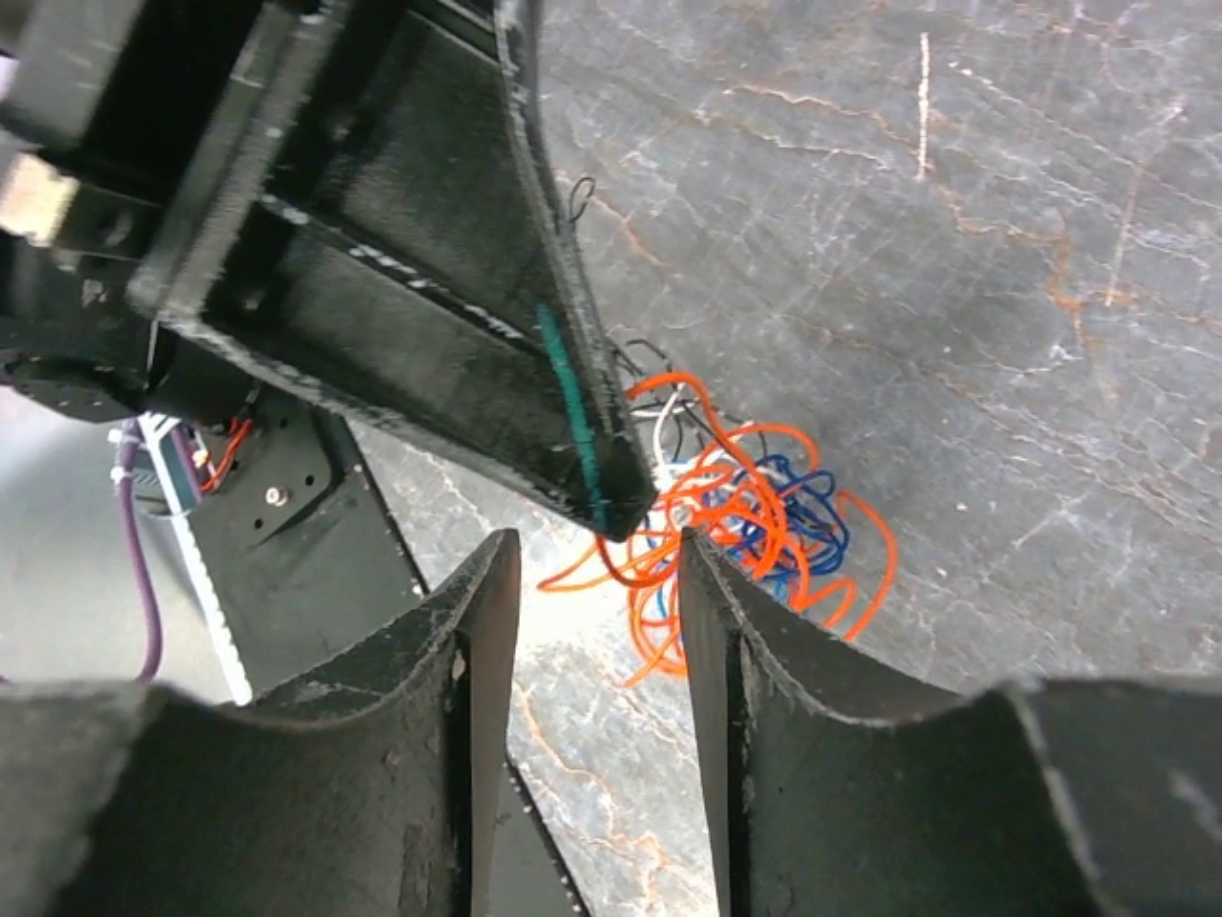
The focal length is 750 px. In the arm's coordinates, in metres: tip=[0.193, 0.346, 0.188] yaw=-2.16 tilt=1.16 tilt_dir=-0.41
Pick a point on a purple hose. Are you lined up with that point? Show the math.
Purple hose: pixel (128, 444)
Going straight down, the gripper lands at: (758, 595)
Gap right in the picture ≈ -0.383 m
Gap up in the picture ≈ 0.104 m
Picture right, in the arm's axes = (cos(yaw), sin(yaw)) = (cos(-2.16), sin(-2.16)) = (-0.556, -0.831)
Picture up, in the arm's axes = (-sin(yaw), cos(yaw)) = (0.831, -0.556)
Move = gap right × picture right + gap up × picture up = -0.383 × (-0.556, -0.831) + 0.104 × (0.831, -0.556) = (0.299, 0.260) m
New position = tip + move = (0.193, 0.346) + (0.299, 0.260) = (0.492, 0.606) m
Length of the move = √(0.299² + 0.260²) = 0.396 m
Lined up (within 0.02 m)? 0.396 ≥ 0.02, so no
